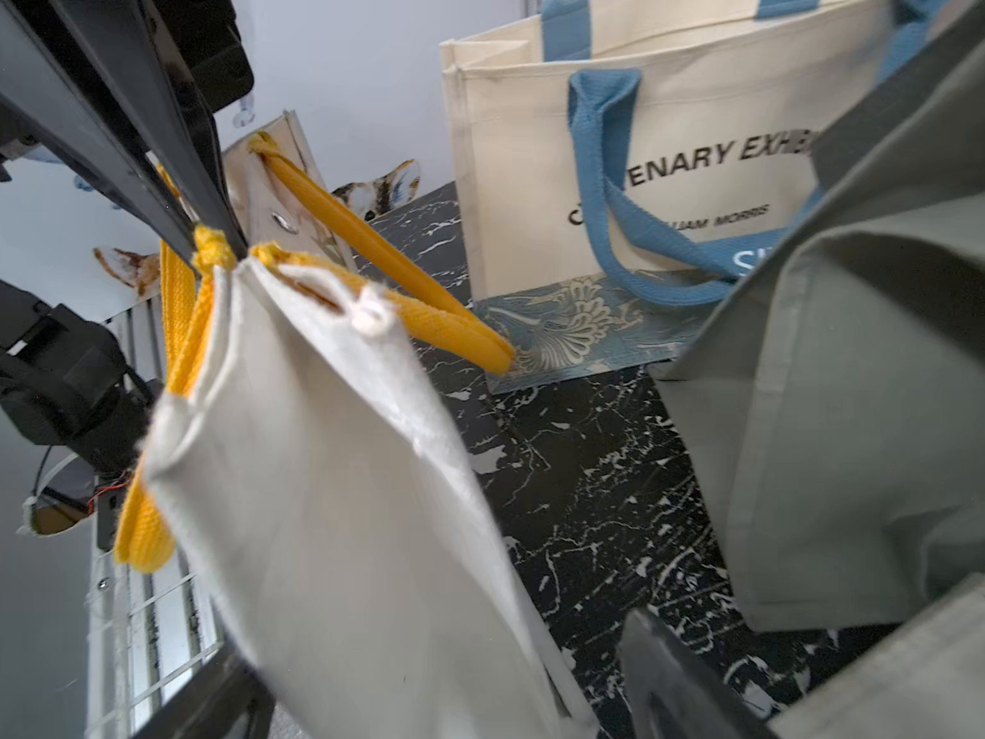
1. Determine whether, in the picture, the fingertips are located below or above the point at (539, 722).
above
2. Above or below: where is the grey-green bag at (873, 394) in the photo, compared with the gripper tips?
above
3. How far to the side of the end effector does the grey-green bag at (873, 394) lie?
right 19.5 cm
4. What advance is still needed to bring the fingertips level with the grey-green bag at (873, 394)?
approximately 11.7 cm
